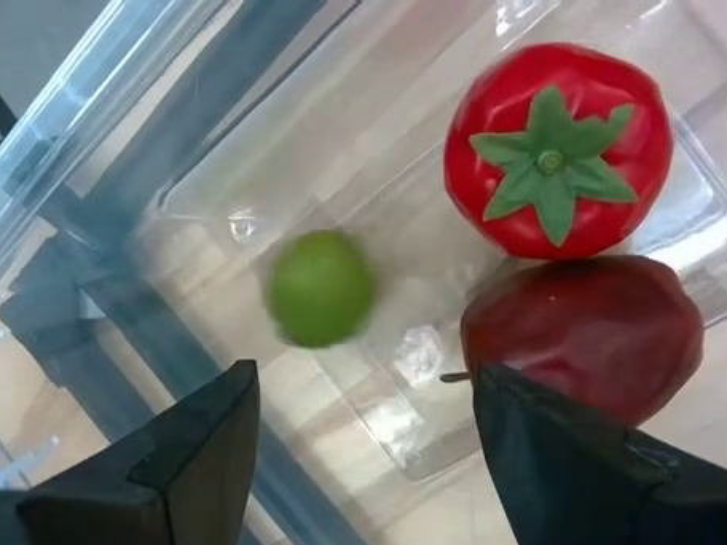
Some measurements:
In the wrist camera image, what side-to-side and up-down translation aligns the tool tip with the red tomato?
A) left by 0.058 m, then down by 0.043 m
B) right by 0.058 m, then up by 0.043 m
C) right by 0.058 m, then down by 0.043 m
D) left by 0.058 m, then up by 0.043 m
B
In the approach direction, what's the distance between the fingertips and the green lime?
A) 0.170 m
B) 0.287 m
C) 0.101 m
C
What distance lies between the dark red fruit and the tips of the gripper?
A) 0.172 m
B) 0.086 m
C) 0.043 m
B
How much more forward travel do the fingers need to be level with the red tomato?
A) 0.032 m
B) 0.017 m
C) 0.059 m
D) 0.009 m
C
Checking alignment with the green lime: does the arm go left or right?
A) right
B) left
B
